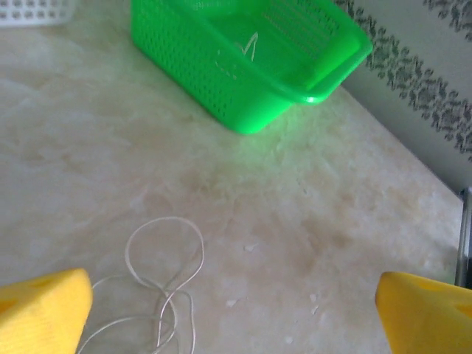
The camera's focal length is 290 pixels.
**Question:** I'd like the distance from the camera to the white basket located at <17, 12>. Report lengths in centimeters. Roughly is fine.
**Answer:** 26

**Question:** gripper has to go left to reach the green basket located at <203, 48>? (Y/N)
**Answer:** Y.

**Question:** Should the gripper go up or down in the onboard camera view so it's aimed squarely at the green basket located at <203, 48>?
**Answer:** up

**Question:** Tell me whether the jaws would still fall short of the green basket located at <203, 48> once pushed 10 centimeters along their axis. (Y/N)
**Answer:** Y.

**Question:** How far across, left or right, is the white basket located at <17, 12> from the jaws in centimeters? Roughly is fine. Use signs: + is left.
**Answer:** 19

